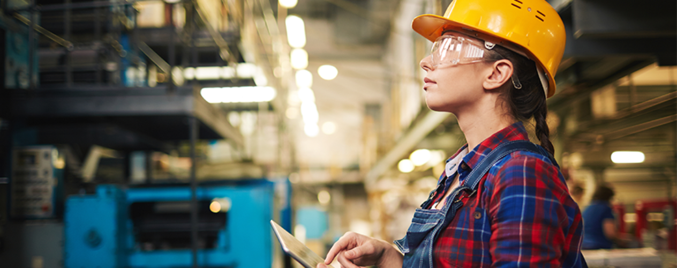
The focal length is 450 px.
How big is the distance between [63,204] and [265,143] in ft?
33.6

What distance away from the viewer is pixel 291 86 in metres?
17.2

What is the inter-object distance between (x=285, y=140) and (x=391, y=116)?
8.78 metres

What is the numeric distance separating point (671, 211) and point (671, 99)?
88.3 inches

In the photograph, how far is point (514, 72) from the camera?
1496mm

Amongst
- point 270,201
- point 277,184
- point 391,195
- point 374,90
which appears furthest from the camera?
point 374,90

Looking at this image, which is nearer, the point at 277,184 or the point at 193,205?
the point at 193,205

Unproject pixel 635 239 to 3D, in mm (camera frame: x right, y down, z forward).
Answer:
(6452, 2286, 9773)

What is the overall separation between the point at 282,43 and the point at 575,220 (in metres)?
12.1

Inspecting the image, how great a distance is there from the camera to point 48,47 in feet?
15.2

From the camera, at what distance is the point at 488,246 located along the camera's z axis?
1.26m

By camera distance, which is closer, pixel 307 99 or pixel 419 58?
pixel 419 58

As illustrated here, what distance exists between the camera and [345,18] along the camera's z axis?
650 inches

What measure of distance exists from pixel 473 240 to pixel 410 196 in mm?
14472

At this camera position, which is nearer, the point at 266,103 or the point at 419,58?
the point at 266,103

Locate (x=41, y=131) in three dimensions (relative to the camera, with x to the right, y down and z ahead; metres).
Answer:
(-2.62, -0.03, 3.97)

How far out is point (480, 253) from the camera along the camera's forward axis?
1270 millimetres

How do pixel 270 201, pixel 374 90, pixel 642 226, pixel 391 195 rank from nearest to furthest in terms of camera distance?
pixel 270 201 < pixel 642 226 < pixel 391 195 < pixel 374 90

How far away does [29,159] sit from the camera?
369cm

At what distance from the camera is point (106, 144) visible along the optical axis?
4.70 metres

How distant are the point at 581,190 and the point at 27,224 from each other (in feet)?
22.1

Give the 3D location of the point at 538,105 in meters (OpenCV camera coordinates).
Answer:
(0.69, -0.10, 1.56)

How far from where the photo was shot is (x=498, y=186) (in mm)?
1198
